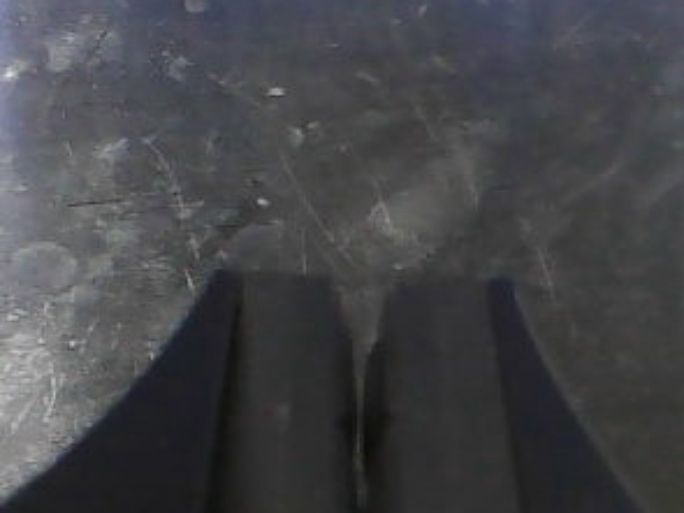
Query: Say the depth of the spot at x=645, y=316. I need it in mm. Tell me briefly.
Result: Estimated at 314mm.
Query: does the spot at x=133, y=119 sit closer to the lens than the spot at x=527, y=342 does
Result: no
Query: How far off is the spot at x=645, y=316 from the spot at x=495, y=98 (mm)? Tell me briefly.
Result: roughly 79mm
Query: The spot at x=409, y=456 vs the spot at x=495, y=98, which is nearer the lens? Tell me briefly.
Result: Should be the spot at x=409, y=456.
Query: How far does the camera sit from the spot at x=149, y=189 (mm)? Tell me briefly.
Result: Depth: 321mm.
